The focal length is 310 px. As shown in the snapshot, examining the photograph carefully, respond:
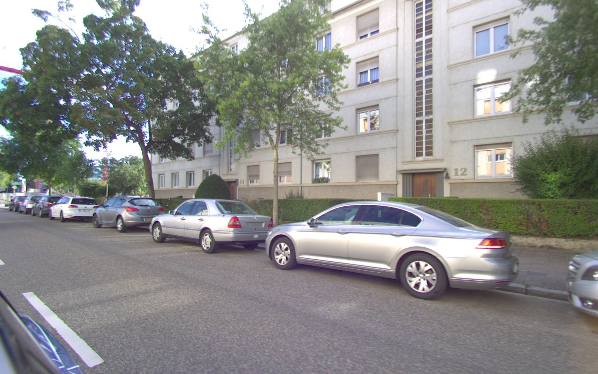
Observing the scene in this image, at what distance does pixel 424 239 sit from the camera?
4.54 m

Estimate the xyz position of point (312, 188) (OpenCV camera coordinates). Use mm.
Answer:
(1313, 143, 22263)

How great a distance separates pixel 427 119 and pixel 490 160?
3.97 metres

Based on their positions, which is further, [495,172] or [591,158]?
[495,172]

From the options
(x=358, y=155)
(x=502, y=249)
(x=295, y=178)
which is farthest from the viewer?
(x=295, y=178)

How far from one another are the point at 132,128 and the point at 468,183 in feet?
69.2

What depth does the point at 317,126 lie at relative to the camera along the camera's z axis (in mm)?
14425

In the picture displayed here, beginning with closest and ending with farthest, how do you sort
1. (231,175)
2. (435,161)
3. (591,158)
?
(591,158) → (435,161) → (231,175)

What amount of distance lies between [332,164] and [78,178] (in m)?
26.6

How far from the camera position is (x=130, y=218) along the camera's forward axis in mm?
12454

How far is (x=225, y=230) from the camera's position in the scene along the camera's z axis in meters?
7.68

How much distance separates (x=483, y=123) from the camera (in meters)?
15.5

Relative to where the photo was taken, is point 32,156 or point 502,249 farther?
point 32,156

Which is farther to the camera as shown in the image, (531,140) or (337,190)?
(337,190)

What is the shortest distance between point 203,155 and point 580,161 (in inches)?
1131

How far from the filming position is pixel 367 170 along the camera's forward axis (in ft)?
64.9

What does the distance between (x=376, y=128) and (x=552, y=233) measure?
12.7 metres

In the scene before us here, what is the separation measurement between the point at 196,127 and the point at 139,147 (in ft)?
20.1

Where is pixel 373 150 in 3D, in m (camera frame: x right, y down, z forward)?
(4.93, -2.16, 19.36)

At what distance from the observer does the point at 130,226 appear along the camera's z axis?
12.4 m

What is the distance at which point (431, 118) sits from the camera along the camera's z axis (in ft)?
58.0

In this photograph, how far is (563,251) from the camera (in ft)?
31.3

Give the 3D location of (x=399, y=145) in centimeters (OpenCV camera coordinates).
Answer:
(623, -236, 1842)
